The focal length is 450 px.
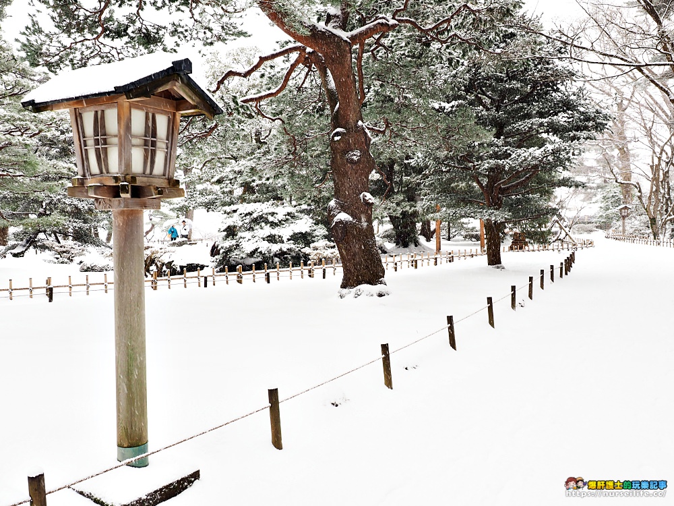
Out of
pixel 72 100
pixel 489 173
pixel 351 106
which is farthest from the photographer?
pixel 489 173

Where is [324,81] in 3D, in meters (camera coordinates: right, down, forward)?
(-0.39, -5.34, 14.20)

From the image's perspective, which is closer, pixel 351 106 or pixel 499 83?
pixel 351 106

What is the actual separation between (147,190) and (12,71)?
15815 mm

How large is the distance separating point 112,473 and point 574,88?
68.9 ft

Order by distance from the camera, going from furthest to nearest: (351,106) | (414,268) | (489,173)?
1. (414,268)
2. (489,173)
3. (351,106)

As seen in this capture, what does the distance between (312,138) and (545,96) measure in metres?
10.3

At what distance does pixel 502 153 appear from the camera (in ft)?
59.8

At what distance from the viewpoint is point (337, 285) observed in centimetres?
1683

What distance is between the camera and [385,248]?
3259 centimetres

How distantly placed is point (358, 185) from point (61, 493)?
10.6 m

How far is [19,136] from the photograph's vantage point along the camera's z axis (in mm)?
14820

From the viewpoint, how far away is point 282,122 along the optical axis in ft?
51.0

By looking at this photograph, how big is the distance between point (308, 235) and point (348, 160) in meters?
12.2

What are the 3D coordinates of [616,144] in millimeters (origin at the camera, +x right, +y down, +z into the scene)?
(24078, -9381, 39156)

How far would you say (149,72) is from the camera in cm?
381

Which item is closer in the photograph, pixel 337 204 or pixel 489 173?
pixel 337 204

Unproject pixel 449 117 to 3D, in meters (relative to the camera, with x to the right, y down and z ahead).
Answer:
(3.96, -4.77, 16.03)

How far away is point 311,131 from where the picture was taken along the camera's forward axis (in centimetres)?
1639

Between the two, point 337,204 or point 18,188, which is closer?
point 337,204

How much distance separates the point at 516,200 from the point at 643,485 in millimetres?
17158

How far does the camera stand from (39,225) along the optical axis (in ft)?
69.4

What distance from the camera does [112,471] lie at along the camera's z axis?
4.12 m
